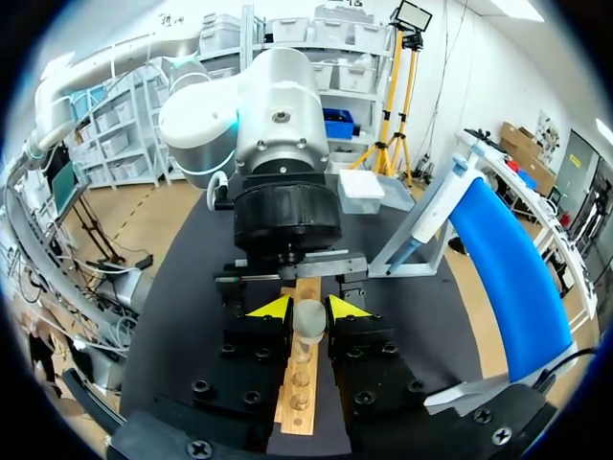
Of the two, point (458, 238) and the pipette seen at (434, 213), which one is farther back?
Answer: Point (458, 238)
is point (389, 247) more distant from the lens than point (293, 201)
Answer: Yes
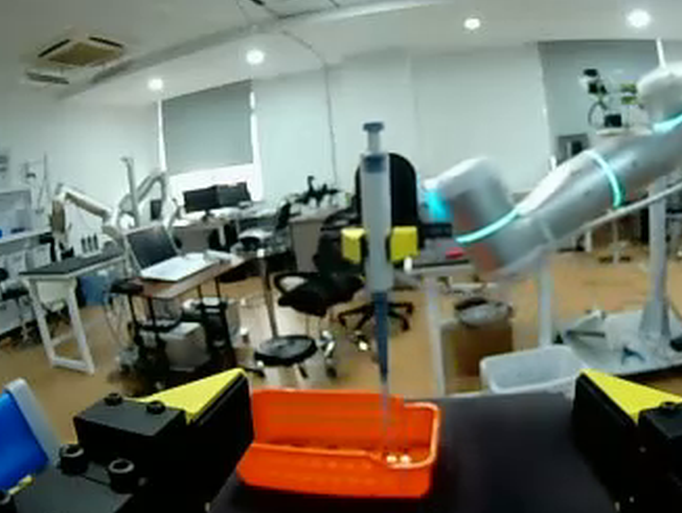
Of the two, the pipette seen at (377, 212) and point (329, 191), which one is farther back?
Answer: Point (329, 191)
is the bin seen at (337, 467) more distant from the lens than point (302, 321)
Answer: No
